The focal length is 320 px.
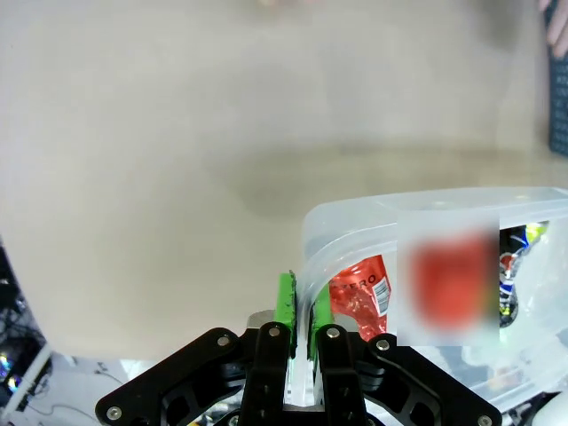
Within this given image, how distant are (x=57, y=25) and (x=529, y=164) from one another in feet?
2.22

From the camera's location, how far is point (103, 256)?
0.39m

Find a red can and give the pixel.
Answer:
(359, 296)

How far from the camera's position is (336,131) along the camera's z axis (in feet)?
1.15

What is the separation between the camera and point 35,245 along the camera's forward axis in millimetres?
375

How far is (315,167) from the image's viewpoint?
364mm

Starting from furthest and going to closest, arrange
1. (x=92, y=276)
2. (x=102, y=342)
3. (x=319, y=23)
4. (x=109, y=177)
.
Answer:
(x=102, y=342)
(x=92, y=276)
(x=109, y=177)
(x=319, y=23)

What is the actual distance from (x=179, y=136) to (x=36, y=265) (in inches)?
12.31

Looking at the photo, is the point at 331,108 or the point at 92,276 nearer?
the point at 331,108

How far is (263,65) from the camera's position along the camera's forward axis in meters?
0.32

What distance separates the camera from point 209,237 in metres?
0.39

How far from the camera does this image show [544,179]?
1.280 feet

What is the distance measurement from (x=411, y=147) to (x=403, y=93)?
0.07 metres

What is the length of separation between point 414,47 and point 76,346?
26.54 inches

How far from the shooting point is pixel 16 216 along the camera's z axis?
1.170 feet

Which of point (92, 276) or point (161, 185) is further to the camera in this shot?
point (92, 276)

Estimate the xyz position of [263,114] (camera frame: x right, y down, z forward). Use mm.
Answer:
(-23, -113, 338)

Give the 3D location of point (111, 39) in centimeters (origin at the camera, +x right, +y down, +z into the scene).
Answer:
(-19.8, -20.4, 29.2)
